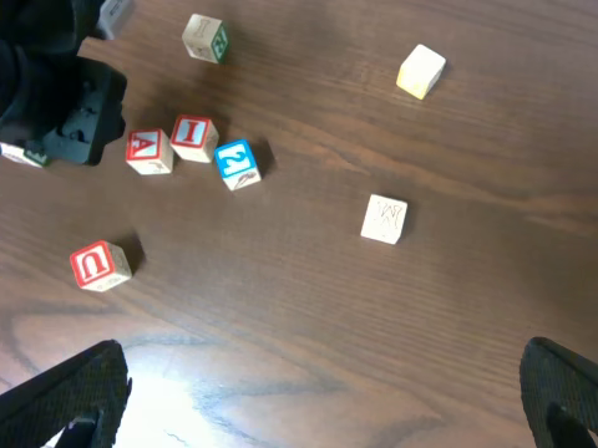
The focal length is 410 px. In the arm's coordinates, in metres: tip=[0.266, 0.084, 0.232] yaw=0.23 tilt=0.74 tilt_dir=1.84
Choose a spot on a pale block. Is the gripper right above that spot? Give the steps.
Pale block: pixel (384, 223)
Spot straight below the gripper: (328, 356)
Offset right in the image ≈ 0.046 m
Offset up in the image ≈ 0.102 m
Image right, in the arm's axes = (cos(yaw), sin(yaw)) = (cos(0.23), sin(0.23)) = (0.974, 0.228)
Image up, in the arm's axes = (-sin(yaw), cos(yaw)) = (-0.228, 0.974)
Move = offset right × image right + offset up × image up = 0.046 × (0.974, 0.228) + 0.102 × (-0.228, 0.974) = (0.022, 0.110) m
Goal = tip + move = (0.266, 0.084) + (0.022, 0.110) = (0.288, 0.194) m
Distance to move = √(0.022² + 0.110²) = 0.112 m
Lined up (within 0.02 m)? 0.112 ≥ 0.02, so no
